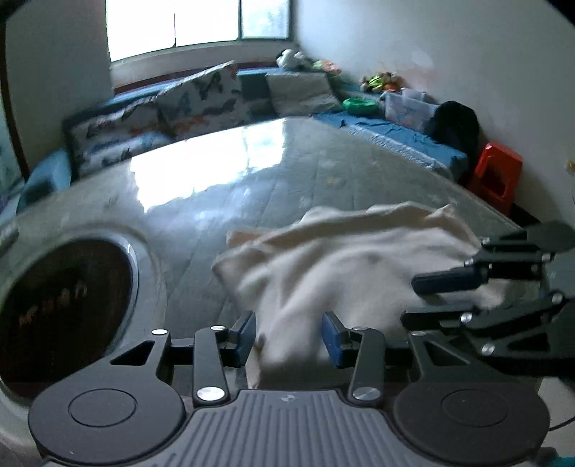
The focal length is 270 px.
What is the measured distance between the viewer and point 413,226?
0.813ft

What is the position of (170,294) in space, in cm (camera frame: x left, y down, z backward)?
(10.9, 3.8, -22.5)

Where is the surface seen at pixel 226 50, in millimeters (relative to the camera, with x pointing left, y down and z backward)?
(661, -2143, -2165)

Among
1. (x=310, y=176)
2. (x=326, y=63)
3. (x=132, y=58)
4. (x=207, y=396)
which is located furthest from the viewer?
(x=326, y=63)

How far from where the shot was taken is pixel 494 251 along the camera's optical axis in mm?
140

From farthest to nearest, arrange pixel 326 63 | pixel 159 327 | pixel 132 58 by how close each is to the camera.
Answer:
pixel 326 63 → pixel 132 58 → pixel 159 327

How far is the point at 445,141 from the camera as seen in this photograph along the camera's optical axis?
1.58 m

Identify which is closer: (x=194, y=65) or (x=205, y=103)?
(x=205, y=103)

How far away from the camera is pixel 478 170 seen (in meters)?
1.41

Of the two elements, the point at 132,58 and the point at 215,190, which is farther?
the point at 132,58

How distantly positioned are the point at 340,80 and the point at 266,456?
9.375ft

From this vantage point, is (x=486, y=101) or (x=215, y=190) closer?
(x=215, y=190)

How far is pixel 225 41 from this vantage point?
2.19 m

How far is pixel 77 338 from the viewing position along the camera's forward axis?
181 millimetres

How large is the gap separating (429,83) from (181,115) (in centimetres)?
198.0

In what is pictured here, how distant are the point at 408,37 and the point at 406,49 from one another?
123mm

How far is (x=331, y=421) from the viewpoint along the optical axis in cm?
5.2

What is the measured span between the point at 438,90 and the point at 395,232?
223.2 centimetres

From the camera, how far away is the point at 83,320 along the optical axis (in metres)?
0.20

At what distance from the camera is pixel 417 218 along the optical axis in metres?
0.25

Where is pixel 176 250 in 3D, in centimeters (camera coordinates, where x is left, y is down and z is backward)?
(12.0, -0.3, -26.6)

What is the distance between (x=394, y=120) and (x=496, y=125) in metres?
0.86

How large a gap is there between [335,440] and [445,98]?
94.85 inches
